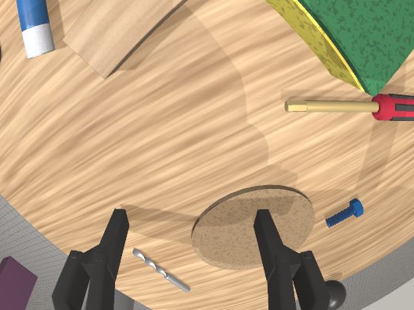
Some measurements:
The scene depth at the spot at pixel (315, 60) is 10 cm.
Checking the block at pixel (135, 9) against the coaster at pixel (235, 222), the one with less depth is the block.
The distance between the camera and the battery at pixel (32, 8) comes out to 7 cm.
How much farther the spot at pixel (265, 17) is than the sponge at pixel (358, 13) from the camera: 3 cm.
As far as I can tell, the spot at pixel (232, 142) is 12 cm from the camera.
